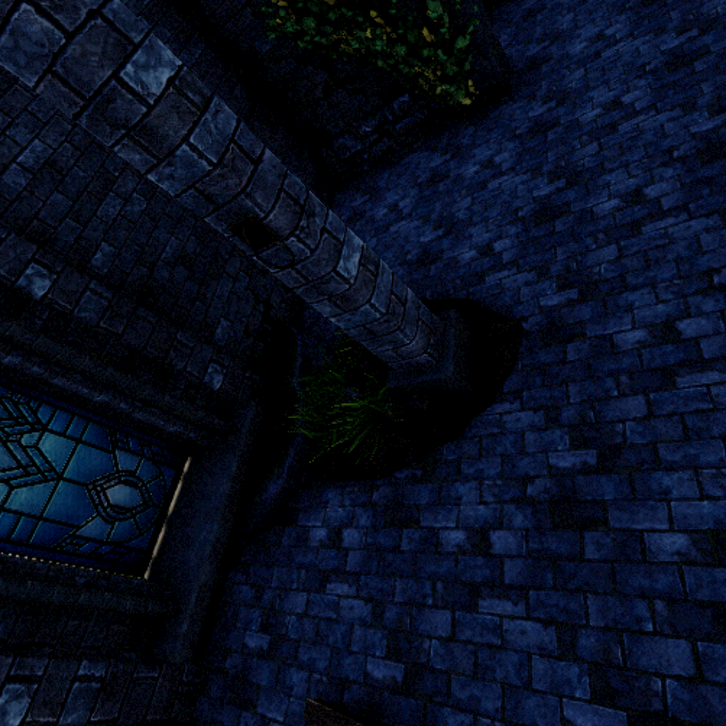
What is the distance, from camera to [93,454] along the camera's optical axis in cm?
478

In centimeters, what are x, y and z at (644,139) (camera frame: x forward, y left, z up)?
(433, -280, 223)

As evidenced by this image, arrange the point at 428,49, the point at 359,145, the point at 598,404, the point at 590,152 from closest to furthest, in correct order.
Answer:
1. the point at 598,404
2. the point at 590,152
3. the point at 428,49
4. the point at 359,145

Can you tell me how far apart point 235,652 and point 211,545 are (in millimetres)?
1005

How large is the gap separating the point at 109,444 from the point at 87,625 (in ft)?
5.17

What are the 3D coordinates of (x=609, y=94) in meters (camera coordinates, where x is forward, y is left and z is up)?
(4.90, -2.80, 3.05)

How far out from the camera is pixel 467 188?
5.74 meters

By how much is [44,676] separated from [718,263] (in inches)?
238

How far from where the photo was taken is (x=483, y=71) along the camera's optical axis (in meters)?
5.91

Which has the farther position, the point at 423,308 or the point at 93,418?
the point at 93,418

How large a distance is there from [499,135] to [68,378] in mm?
5667

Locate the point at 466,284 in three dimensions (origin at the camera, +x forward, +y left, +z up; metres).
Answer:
(4.98, -1.14, 0.88)

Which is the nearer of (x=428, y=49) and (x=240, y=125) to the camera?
(x=240, y=125)

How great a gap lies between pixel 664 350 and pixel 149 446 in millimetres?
5015

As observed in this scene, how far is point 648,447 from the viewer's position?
3.15 metres

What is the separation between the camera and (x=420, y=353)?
3919 mm

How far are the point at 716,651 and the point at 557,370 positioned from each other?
1.99 metres

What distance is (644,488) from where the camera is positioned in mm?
3069

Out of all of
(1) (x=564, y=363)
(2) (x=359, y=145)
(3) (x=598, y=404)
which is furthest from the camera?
(2) (x=359, y=145)

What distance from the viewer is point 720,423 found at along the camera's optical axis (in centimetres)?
294

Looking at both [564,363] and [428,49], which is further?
[428,49]

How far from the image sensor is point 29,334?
3.92m

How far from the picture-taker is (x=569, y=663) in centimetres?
294
